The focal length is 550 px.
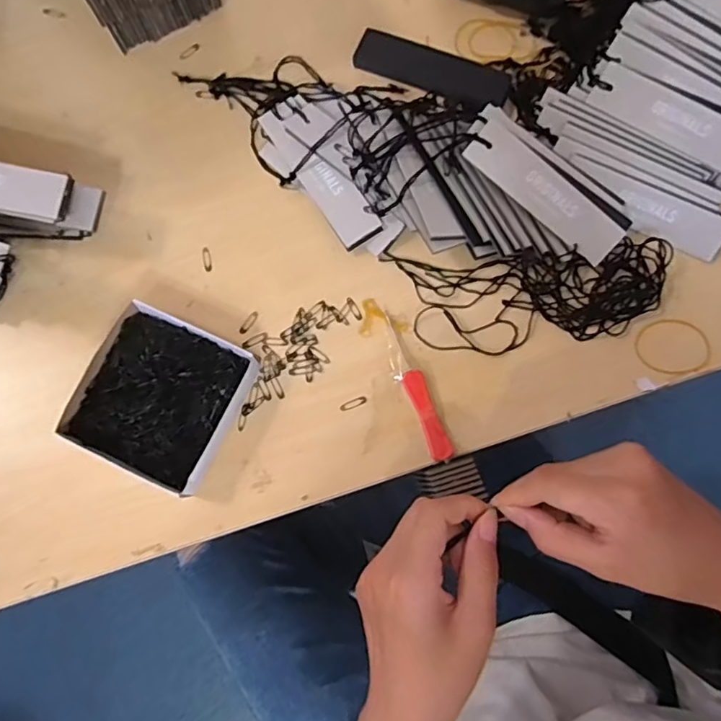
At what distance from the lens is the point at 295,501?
37.8cm

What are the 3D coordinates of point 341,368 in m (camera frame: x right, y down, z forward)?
(-0.014, 0.006, 0.399)

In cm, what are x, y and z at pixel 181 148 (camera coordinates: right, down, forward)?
(-14.2, -16.8, 44.2)

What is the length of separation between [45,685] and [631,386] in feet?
3.848

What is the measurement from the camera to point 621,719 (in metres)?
0.332

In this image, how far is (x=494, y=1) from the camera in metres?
0.457

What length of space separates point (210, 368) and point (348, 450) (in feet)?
0.368

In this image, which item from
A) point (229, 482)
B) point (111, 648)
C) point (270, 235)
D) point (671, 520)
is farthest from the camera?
point (111, 648)

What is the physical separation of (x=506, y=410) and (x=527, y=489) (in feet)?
0.354

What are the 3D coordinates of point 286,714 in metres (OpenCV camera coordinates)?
(-0.070, 0.336, 0.521)

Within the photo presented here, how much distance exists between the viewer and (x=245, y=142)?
17.37 inches

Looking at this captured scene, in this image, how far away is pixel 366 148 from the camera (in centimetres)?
41.0

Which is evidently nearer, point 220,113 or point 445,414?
point 445,414

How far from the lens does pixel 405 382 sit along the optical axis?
15.35 inches

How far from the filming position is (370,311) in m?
0.408

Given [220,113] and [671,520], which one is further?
[220,113]

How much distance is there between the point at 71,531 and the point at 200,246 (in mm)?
221

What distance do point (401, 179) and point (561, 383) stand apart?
0.186 metres

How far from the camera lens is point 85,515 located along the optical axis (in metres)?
0.379

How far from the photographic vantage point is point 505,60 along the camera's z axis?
44.8cm

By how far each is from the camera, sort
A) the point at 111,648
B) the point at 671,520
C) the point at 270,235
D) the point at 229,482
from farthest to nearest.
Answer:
the point at 111,648 > the point at 270,235 > the point at 229,482 > the point at 671,520

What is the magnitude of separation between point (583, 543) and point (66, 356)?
14.33 inches
